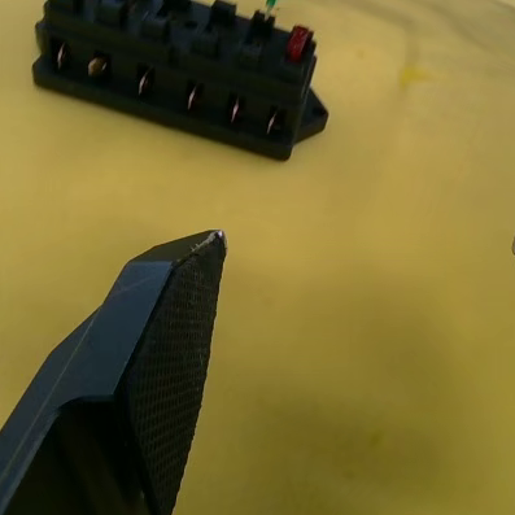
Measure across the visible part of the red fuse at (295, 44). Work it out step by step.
Physical size ≈ 1.3 cm
Edge pixels: (289, 60), (304, 27)
Size in pixels = √((304 - 289)² + (60 - 27)²) = 36 px
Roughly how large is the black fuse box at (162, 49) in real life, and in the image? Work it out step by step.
Physical size ≈ 10.1 cm
Edge pixels: (44, 13), (318, 98)
Size in pixels = √((318 - 44)² + (98 - 13)²) = 287 px
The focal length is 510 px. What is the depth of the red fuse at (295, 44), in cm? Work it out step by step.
Distance from the camera = focal length · physical size / size in pixels = 510 · 1.3 / 36 = 18.4 cm
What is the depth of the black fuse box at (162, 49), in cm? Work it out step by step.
Distance from the camera = focal length · physical size / size in pixels = 510 · 10.1 / 287 = 17.9 cm
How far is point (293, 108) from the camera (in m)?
0.18
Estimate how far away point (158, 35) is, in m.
0.17
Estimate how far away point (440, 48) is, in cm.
28.5
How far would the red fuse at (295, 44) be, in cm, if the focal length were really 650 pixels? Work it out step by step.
Distance from the camera = focal length · physical size / size in pixels = 650 · 1.3 / 36 = 23.5 cm
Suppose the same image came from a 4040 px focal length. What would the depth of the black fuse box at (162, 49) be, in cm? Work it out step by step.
Distance from the camera = focal length · physical size / size in pixels = 4040 · 10.1 / 287 = 142.2 cm
